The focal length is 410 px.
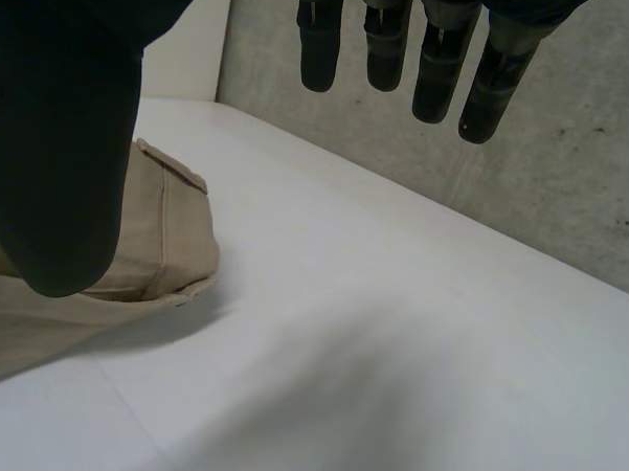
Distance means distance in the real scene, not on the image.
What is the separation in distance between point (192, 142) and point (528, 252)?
1.597ft

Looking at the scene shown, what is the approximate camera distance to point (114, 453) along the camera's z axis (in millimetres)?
168

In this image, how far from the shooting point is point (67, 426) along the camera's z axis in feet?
0.565

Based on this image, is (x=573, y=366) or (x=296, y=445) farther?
(x=573, y=366)

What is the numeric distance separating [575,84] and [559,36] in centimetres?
6.3

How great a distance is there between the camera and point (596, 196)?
0.522 m

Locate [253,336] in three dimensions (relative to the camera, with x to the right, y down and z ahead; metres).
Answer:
(-0.038, 0.063, 0.256)

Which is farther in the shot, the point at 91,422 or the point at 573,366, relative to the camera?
the point at 573,366

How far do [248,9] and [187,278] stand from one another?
75.8cm

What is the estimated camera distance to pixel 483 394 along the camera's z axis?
0.266 meters

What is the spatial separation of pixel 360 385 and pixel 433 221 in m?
0.355

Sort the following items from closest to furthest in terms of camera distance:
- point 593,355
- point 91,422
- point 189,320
point 91,422 → point 189,320 → point 593,355

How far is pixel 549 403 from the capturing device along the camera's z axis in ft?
0.904

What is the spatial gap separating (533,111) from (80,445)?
1.956 ft

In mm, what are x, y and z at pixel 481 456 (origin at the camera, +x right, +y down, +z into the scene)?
(89, 118, 221)

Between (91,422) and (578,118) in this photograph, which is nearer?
(91,422)

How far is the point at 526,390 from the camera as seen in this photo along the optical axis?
0.281m

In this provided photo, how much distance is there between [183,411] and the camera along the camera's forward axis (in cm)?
19.4

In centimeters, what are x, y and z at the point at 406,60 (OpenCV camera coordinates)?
(14.2, -27.1, 63.7)

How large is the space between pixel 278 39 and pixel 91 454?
2.561 feet

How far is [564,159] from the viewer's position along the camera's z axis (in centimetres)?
53.5

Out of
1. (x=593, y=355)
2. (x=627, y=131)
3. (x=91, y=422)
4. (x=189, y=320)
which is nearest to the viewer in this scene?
(x=91, y=422)

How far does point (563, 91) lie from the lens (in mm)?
522
